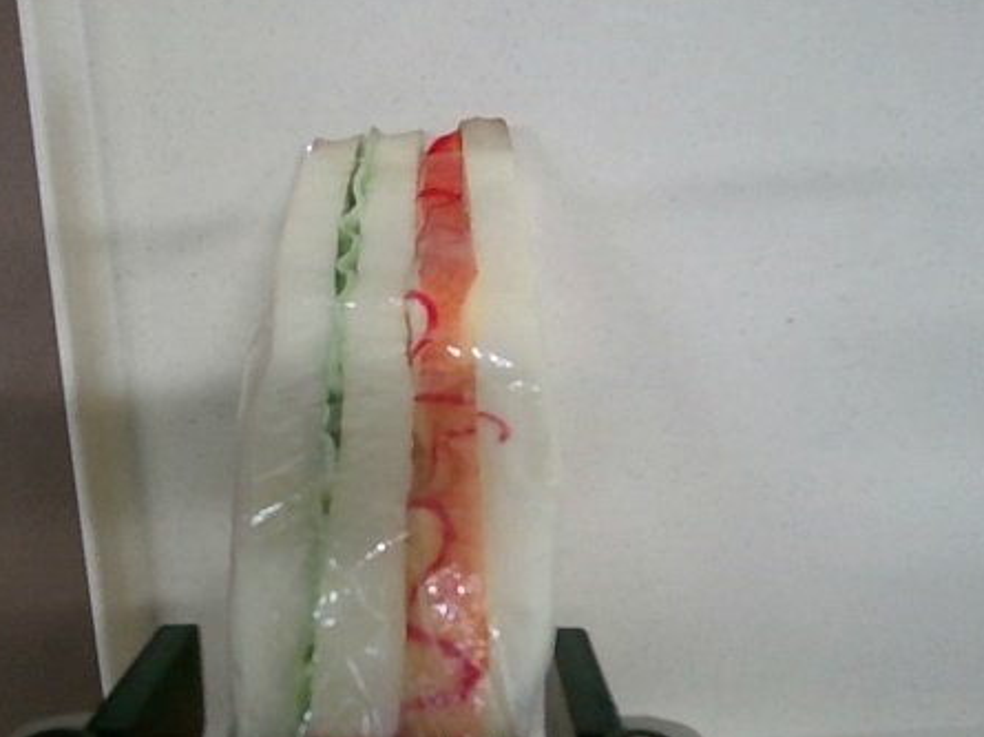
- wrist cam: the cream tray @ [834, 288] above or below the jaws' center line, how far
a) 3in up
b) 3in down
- a) 3in up
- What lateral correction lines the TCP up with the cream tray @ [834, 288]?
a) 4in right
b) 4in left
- a) 4in right
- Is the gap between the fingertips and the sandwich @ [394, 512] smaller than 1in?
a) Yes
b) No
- b) No
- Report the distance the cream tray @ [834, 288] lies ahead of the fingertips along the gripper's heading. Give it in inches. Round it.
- 2in
